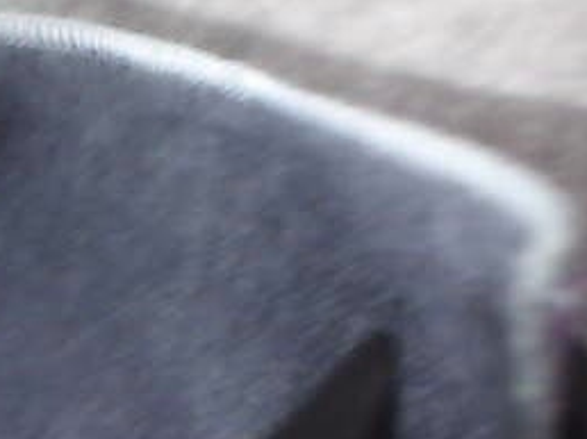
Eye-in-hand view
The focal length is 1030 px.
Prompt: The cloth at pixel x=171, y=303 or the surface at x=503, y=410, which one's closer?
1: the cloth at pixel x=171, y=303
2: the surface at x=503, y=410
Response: 2

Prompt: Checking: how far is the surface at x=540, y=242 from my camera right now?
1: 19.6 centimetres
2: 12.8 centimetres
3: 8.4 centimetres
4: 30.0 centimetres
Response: 2

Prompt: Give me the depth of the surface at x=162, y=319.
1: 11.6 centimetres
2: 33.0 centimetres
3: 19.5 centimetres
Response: 3

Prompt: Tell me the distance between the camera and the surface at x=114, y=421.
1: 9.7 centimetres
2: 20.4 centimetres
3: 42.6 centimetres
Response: 2

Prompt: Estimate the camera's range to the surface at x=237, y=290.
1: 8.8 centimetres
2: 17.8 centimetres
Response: 2

